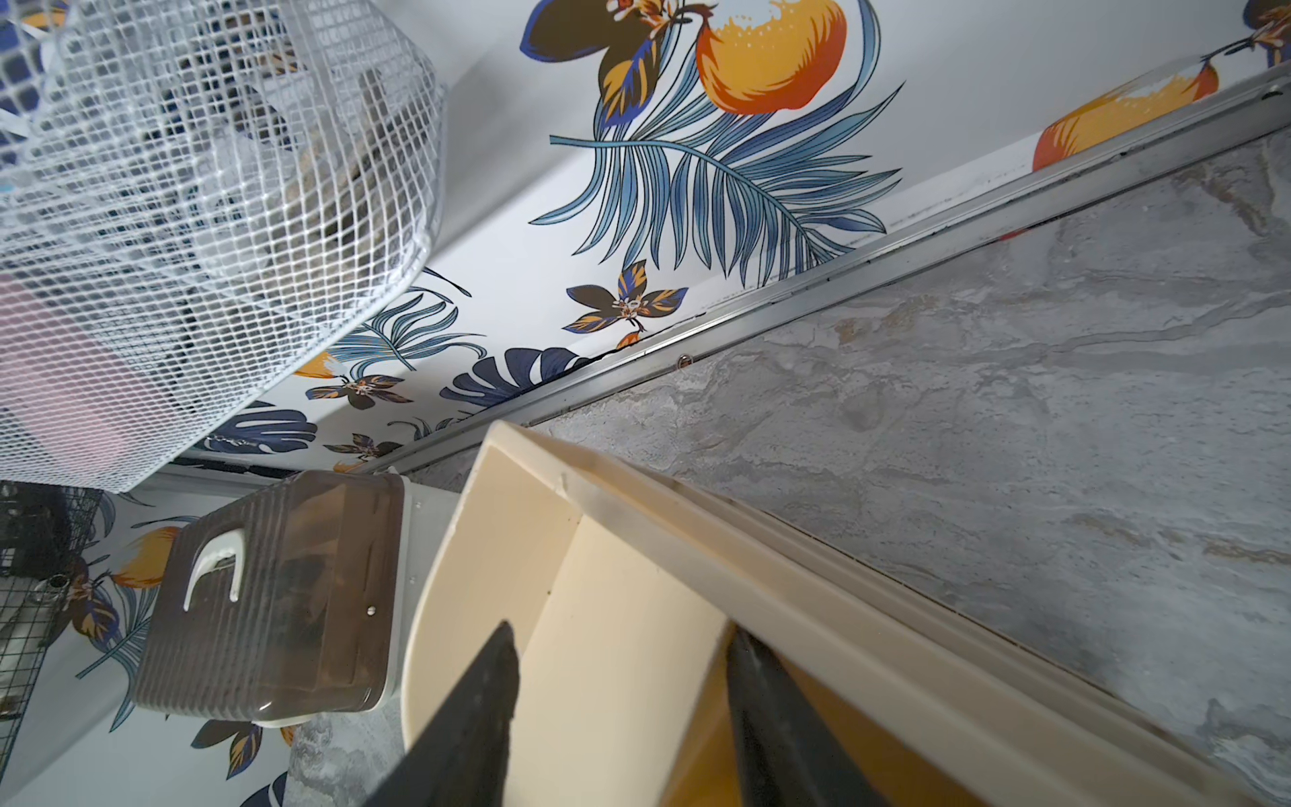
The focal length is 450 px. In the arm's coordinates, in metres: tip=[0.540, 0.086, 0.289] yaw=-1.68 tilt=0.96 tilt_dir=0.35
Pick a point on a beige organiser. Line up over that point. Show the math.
Beige organiser: at (526, 561)
Where the gripper would land: (844, 603)
Gap right in the image ≈ -0.065 m
Gap up in the image ≈ 0.019 m
Image right, in the arm's axes = (cos(yaw), sin(yaw)) = (cos(-1.68), sin(-1.68)) = (-0.109, -0.994)
Image up, in the arm's axes = (-sin(yaw), cos(yaw)) = (0.994, -0.109)
Move = gap right · image right + gap up · image up = -0.065 · (-0.109, -0.994) + 0.019 · (0.994, -0.109) = (0.026, 0.063) m
New position = tip + move = (0.540, 0.086) + (0.026, 0.063) = (0.566, 0.149) m
Distance to move = √(0.026² + 0.063²) = 0.068 m
Lined up before the move (within 0.02 m)? 0.068 ≥ 0.02, so no
